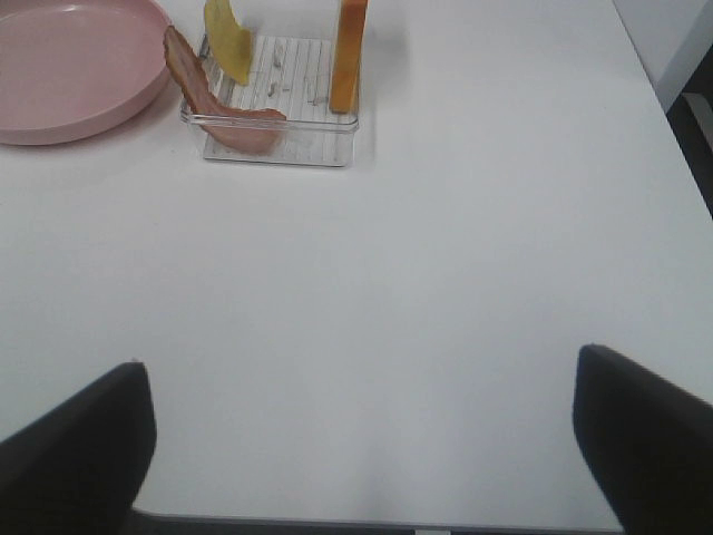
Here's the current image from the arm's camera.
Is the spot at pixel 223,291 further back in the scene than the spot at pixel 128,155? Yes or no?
No.

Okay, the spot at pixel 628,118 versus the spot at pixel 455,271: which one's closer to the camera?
The spot at pixel 455,271.

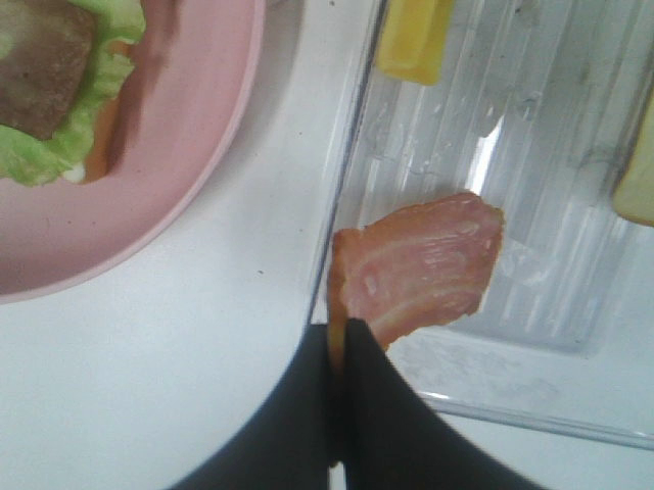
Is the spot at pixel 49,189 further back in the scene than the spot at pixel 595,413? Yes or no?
No.

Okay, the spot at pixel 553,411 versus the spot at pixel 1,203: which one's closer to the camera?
The spot at pixel 1,203.

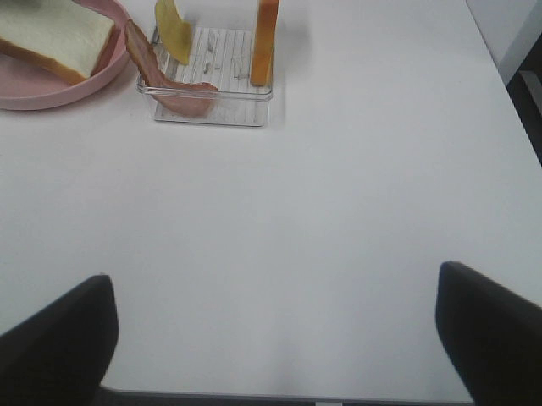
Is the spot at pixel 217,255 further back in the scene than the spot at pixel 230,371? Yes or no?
Yes.

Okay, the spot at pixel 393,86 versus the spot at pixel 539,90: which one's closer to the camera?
The spot at pixel 393,86.

